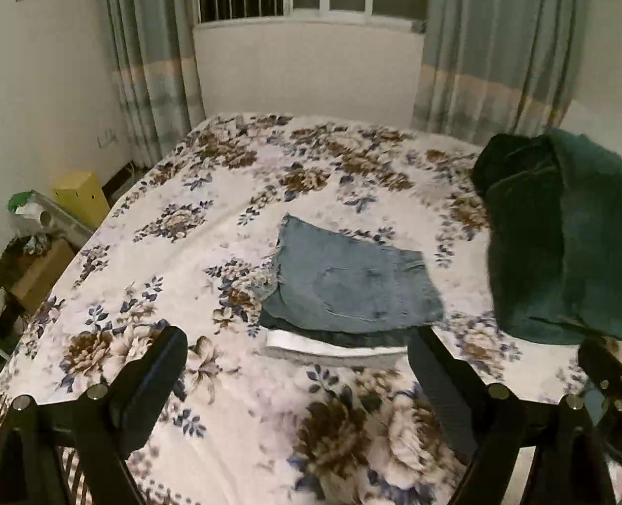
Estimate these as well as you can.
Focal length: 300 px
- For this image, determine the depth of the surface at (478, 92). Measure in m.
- 1.23 meters
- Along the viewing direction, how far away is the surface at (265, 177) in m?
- 1.03 meters
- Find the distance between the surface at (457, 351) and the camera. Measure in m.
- 0.61 meters
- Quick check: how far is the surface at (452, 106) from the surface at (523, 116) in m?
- 0.43 meters
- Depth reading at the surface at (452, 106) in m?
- 1.32 meters
